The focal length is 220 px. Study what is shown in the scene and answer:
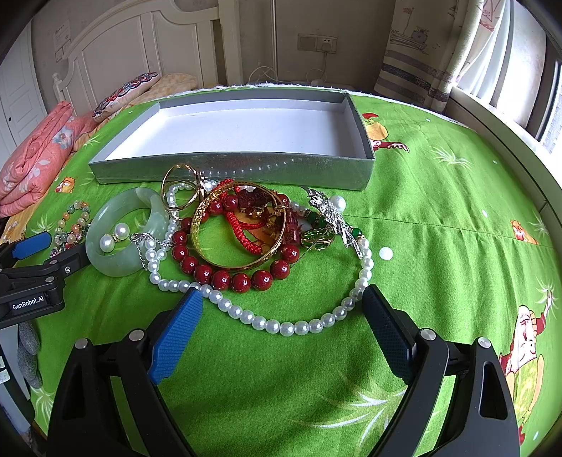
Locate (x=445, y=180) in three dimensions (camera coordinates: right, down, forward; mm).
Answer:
(174, -52, 181)

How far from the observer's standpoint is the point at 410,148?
0.215 metres

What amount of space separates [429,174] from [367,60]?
36.56 inches

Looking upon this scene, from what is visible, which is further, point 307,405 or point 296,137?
point 296,137

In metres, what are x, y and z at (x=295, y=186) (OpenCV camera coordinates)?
(0.012, -0.033, 0.173)

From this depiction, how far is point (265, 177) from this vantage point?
0.555 feet

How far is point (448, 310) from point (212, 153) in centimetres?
19.9

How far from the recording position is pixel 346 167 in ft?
0.498

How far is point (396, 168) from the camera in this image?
0.187 m

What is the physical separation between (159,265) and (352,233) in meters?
0.130

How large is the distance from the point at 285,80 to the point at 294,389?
1109 millimetres

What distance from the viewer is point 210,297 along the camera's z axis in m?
0.114

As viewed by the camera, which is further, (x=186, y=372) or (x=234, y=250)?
(x=234, y=250)

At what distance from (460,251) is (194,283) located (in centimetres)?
19.1

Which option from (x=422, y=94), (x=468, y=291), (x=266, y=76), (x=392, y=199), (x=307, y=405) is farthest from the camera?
(x=266, y=76)

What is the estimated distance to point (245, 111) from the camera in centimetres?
26.9

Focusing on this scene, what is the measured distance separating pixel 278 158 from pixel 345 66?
98.3cm

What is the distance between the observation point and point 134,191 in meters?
0.151

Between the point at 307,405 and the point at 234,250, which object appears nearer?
the point at 307,405

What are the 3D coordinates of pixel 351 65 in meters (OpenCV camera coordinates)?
(0.320, -0.751, 0.769)

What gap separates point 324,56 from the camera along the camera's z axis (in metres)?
0.759

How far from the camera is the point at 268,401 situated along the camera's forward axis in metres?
0.083

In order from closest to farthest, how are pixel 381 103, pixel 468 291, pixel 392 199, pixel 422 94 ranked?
pixel 468 291, pixel 392 199, pixel 381 103, pixel 422 94
